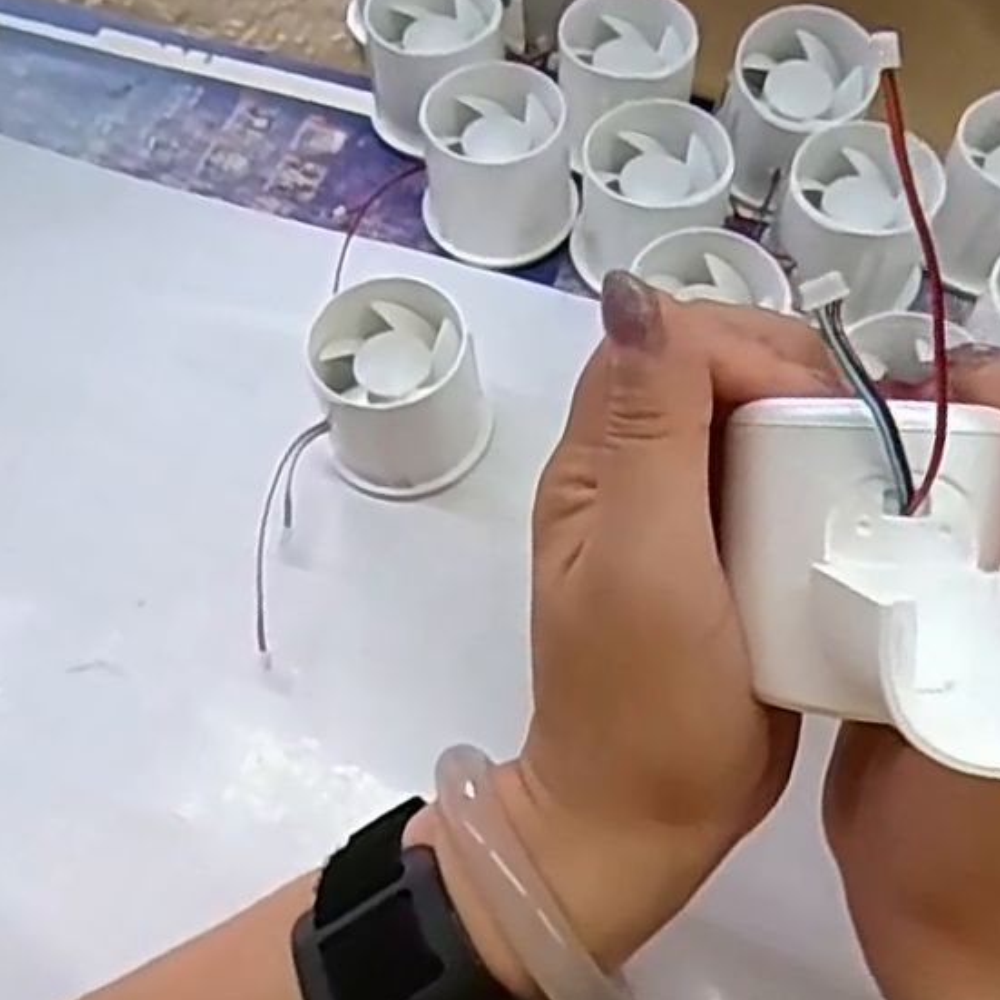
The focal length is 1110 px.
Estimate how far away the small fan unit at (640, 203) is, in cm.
39.3
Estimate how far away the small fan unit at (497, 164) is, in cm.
40.7
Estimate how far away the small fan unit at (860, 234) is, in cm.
38.6
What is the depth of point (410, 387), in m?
0.340
